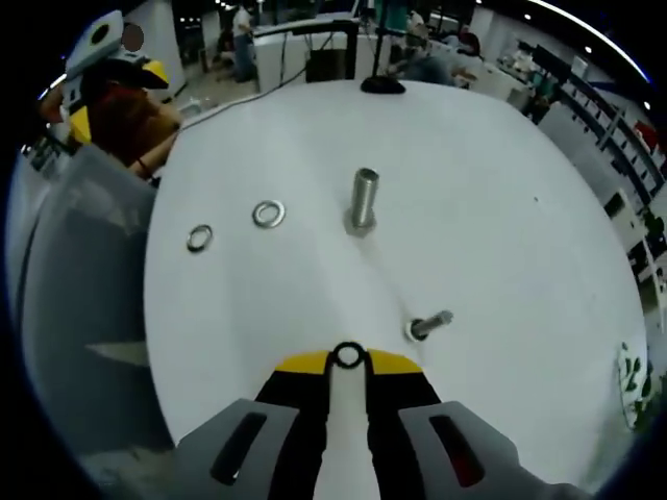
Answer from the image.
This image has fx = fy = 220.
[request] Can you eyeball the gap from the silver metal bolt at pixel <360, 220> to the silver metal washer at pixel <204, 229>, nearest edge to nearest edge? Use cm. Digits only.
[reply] 14
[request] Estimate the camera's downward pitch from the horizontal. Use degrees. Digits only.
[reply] 61
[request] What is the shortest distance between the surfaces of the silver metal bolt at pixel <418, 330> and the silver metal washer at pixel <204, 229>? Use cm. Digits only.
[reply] 20
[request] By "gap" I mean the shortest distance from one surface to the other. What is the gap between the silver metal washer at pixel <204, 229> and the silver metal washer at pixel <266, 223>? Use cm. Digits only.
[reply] 5
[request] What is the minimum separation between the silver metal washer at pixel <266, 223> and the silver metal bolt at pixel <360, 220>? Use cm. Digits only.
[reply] 6
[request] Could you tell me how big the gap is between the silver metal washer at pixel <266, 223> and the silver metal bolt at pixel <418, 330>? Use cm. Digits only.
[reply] 15
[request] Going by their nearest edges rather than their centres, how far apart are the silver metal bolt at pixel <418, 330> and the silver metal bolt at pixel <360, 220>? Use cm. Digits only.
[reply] 9
